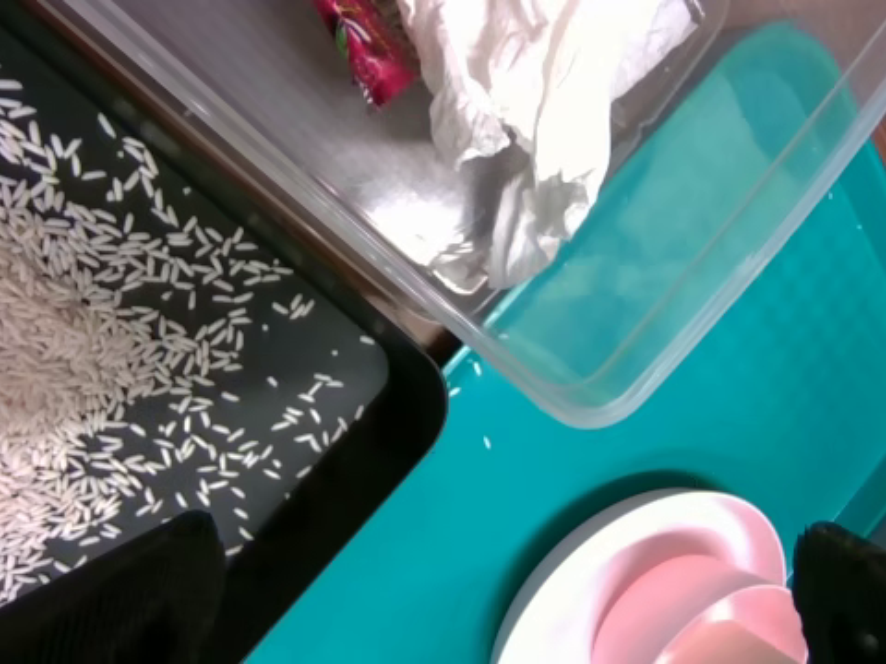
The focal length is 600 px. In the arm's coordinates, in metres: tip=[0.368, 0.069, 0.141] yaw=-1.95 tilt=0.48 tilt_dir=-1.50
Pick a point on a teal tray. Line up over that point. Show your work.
Teal tray: pixel (798, 415)
Going straight down, the gripper lands at: (341, 332)
Offset right in the image ≈ 0.253 m
Offset up in the image ≈ -0.075 m
Image right, in the arm's axes = (cos(yaw), sin(yaw)) = (cos(-1.95), sin(-1.95)) = (-0.370, -0.929)
Image up, in the arm's axes = (-sin(yaw), cos(yaw)) = (0.929, -0.370)
Move = offset right × image right + offset up × image up = 0.253 × (-0.370, -0.929) + (-0.075) × (0.929, -0.370) = (-0.163, -0.207) m
Target = tip + move = (0.368, 0.069) + (-0.163, -0.207) = (0.205, -0.138) m
Length of the move = √((-0.163)² + (-0.207)²) = 0.263 m
Lined up before the move (within 0.02 m)? 0.263 ≥ 0.02, so no
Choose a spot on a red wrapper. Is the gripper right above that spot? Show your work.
Red wrapper: pixel (371, 45)
Going straight down, the gripper lands at: (341, 332)
Offset right in the image ≈ 0.012 m
Offset up in the image ≈ 0.097 m
Image right, in the arm's axes = (cos(yaw), sin(yaw)) = (cos(-1.95), sin(-1.95)) = (-0.370, -0.929)
Image up, in the arm's axes = (-sin(yaw), cos(yaw)) = (0.929, -0.370)
Move = offset right × image right + offset up × image up = 0.012 × (-0.370, -0.929) + 0.097 × (0.929, -0.370) = (0.086, -0.047) m
Target = tip + move = (0.368, 0.069) + (0.086, -0.047) = (0.454, 0.022) m
Length of the move = √(0.086² + (-0.047)²) = 0.098 m
Lined up (within 0.02 m)? 0.098 ≥ 0.02, so no
